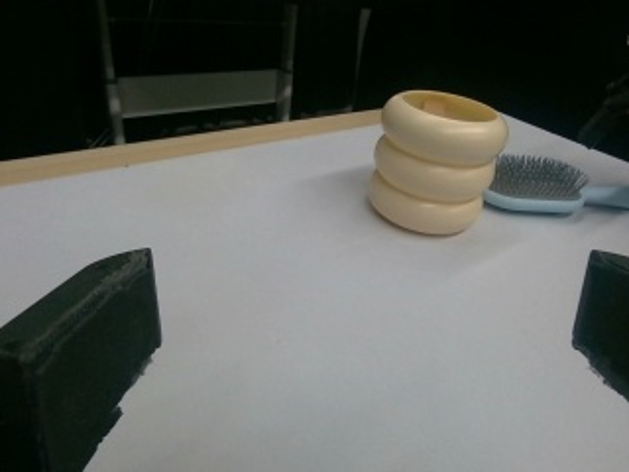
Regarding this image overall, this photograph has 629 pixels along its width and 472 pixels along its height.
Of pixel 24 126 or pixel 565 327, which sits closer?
pixel 565 327

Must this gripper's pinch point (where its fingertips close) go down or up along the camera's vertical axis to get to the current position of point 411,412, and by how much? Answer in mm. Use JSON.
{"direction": "down", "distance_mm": 84}

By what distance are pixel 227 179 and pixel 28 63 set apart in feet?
3.71

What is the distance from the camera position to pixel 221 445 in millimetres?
191

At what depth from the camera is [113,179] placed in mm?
376

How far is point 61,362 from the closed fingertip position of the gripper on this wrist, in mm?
73

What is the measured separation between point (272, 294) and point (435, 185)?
0.15m

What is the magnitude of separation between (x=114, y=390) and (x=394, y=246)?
288 mm

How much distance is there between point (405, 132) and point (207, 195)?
0.18 metres

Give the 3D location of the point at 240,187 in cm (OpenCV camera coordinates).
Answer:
(-6.7, -4.4, 39.2)

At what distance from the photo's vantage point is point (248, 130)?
21.24 inches

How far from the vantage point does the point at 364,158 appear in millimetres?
481

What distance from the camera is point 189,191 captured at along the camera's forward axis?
37.4 centimetres

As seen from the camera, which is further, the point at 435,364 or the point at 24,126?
the point at 24,126

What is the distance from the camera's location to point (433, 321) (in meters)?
0.27

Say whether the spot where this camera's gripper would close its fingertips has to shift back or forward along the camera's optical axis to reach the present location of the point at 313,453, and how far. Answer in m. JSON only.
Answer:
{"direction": "forward", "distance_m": 0.080}

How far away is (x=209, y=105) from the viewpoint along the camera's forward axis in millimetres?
1753

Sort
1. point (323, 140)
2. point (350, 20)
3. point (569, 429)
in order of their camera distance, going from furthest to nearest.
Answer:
point (350, 20), point (323, 140), point (569, 429)

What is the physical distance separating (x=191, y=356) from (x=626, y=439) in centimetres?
23.3

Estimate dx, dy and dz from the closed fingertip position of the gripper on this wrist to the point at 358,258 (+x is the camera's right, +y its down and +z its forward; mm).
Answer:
(20, 11, 209)

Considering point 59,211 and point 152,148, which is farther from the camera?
point 152,148

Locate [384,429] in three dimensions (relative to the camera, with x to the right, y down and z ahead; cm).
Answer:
(3.4, 9.4, 20.6)

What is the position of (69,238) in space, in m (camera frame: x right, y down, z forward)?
(-0.172, 0.002, 0.302)

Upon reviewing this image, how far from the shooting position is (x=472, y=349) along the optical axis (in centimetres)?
25.7

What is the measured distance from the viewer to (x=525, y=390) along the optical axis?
0.23 meters

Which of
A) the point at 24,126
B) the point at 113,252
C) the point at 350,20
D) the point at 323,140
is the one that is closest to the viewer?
the point at 113,252

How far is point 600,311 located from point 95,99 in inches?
68.35
